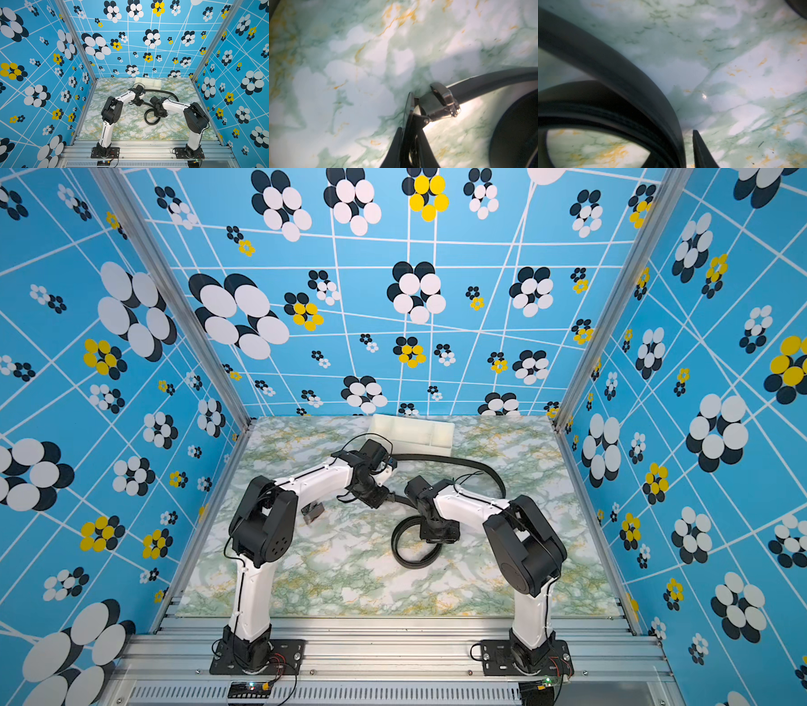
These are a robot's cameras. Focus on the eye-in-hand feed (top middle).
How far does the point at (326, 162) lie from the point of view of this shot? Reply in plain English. The point at (326, 162) sits 11.0 cm from the camera.
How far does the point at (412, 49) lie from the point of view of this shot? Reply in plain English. The point at (412, 49) sits 9.3 cm from the camera.
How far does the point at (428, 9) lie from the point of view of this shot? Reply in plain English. The point at (428, 9) sits 8.7 cm from the camera.
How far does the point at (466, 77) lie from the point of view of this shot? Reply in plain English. The point at (466, 77) sits 10.1 cm from the camera.
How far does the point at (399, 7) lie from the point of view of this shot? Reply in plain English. The point at (399, 7) sits 8.6 cm from the camera.
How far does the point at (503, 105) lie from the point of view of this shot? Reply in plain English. The point at (503, 105) sits 10.9 cm from the camera.
